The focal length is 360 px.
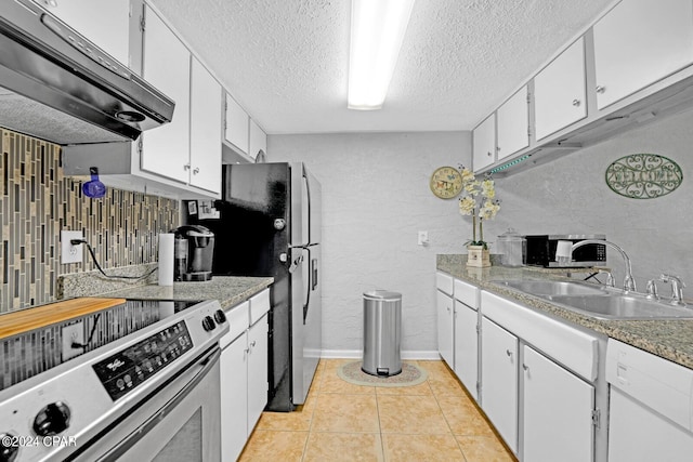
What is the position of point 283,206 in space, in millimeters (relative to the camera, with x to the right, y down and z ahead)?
(-411, -162, 2330)

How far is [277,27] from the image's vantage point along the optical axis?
5.82ft

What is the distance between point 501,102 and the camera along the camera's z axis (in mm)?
2713

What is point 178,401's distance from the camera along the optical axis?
99 cm

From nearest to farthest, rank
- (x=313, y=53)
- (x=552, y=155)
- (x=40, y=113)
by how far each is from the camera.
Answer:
(x=40, y=113) < (x=313, y=53) < (x=552, y=155)

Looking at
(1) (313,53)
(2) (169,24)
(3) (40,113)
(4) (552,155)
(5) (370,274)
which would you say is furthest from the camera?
(5) (370,274)

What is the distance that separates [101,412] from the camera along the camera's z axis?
69 cm

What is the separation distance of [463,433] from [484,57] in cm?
221

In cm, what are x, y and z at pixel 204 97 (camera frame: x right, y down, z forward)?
(-81, -75, 203)

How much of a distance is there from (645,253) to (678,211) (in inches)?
10.5

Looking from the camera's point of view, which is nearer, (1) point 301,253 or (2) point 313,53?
(2) point 313,53

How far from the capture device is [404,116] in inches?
120

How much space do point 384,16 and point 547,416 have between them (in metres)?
1.87

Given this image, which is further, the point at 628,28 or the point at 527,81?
the point at 527,81

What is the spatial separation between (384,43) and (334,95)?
789 mm

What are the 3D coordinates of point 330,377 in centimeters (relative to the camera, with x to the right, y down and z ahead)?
(-13, 122, 300)

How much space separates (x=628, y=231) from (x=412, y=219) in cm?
184

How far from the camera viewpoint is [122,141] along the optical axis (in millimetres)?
1400

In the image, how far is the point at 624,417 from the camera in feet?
3.47

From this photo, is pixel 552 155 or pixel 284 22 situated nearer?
pixel 284 22

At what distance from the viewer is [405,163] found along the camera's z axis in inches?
138

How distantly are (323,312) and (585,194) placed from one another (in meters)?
2.38

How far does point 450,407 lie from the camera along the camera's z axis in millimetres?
2453
